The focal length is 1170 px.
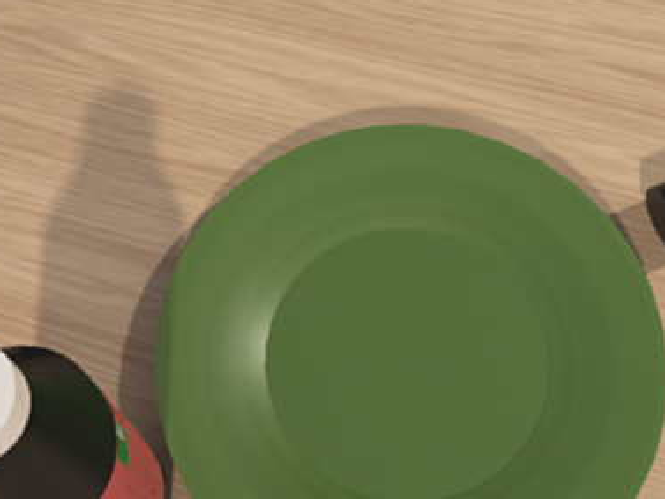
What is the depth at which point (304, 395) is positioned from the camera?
0.44 m

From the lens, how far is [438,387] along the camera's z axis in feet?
1.44

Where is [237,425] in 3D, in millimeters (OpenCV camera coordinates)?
(-35, 64, 429)

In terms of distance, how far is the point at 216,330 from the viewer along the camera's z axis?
1.450 feet

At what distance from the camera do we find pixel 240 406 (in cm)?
43.3

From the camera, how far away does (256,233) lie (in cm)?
45.5

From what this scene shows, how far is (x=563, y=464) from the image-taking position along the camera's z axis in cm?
41.8

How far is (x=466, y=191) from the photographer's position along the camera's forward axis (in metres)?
0.46

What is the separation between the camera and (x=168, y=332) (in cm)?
43.8

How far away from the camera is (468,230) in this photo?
1.503 ft
